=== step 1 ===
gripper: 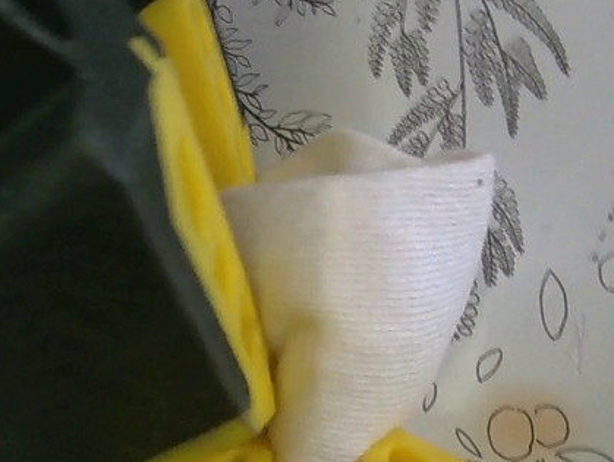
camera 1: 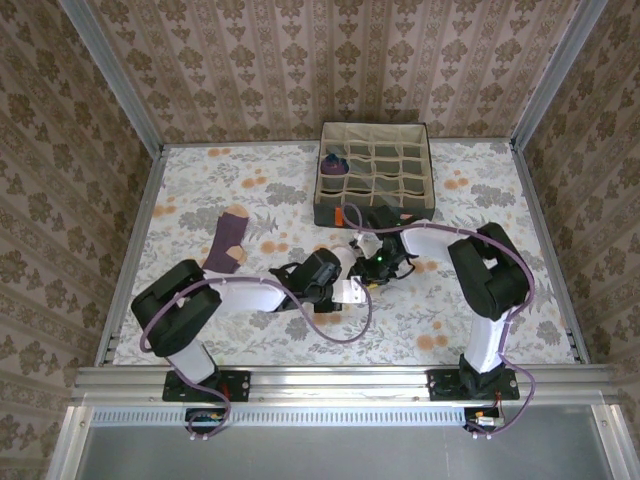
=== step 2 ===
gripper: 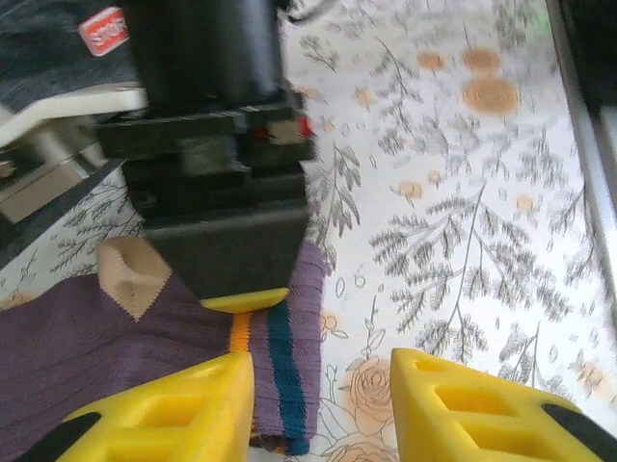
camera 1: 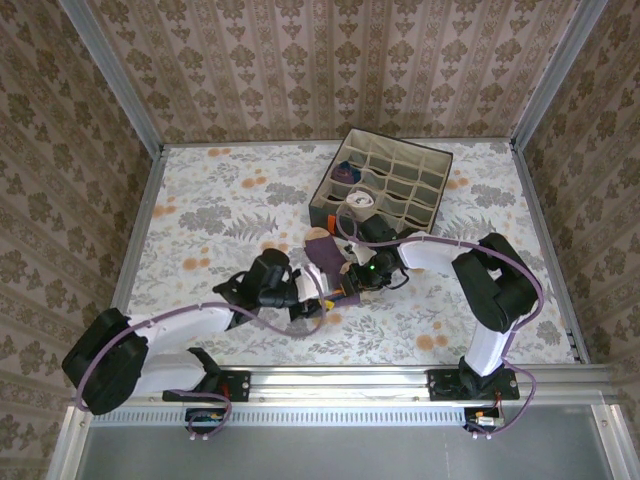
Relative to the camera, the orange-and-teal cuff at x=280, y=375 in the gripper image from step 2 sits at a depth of 15 centimeters.
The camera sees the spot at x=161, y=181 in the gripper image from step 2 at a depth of 13 centimeters.
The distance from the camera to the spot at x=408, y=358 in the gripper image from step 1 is 8 centimeters.
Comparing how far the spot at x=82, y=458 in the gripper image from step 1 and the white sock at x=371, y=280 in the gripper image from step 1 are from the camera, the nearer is the spot at x=82, y=458 in the gripper image from step 1.
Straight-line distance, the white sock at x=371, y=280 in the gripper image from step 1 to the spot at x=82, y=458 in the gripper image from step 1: 4 centimeters.
